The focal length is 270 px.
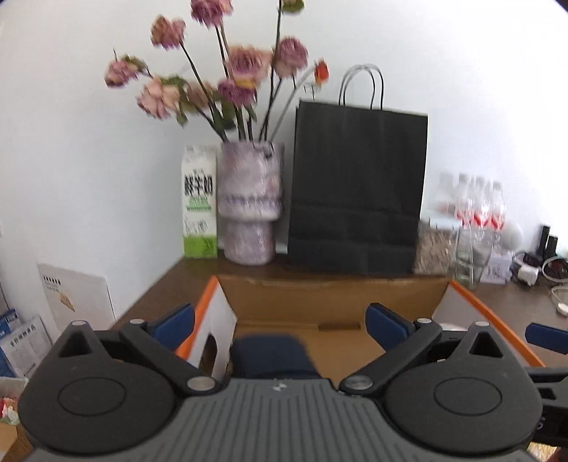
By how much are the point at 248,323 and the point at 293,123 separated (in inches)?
16.38

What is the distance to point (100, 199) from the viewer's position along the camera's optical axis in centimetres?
64.8

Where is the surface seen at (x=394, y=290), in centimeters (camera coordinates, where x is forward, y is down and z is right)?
(33.1, 7.8, 14.7)

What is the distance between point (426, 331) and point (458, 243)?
1.693 ft

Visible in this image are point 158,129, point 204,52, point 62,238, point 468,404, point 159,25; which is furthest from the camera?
point 62,238

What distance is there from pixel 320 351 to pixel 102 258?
73.2cm

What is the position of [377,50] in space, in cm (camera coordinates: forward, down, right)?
(49.8, -42.5, 21.9)

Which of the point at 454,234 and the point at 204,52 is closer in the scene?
the point at 454,234

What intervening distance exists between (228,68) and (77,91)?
61.8 centimetres

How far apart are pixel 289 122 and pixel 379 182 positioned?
0.229 m

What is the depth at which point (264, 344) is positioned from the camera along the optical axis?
235mm

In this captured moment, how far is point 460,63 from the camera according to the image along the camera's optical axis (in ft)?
1.572

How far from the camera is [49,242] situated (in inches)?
27.83

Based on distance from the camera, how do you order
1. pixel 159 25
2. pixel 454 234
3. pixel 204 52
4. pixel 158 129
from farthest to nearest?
1. pixel 158 129
2. pixel 204 52
3. pixel 454 234
4. pixel 159 25

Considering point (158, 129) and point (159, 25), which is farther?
point (158, 129)

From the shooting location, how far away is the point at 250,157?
1.547ft

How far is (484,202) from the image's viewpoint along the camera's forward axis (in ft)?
1.745

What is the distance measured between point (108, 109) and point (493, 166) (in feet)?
3.483

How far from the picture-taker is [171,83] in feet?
1.248

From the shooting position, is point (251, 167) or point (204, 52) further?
point (204, 52)

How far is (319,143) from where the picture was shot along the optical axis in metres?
0.477

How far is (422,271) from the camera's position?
0.520 metres

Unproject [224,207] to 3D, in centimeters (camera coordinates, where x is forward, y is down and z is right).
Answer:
(51.2, -4.5, -11.5)
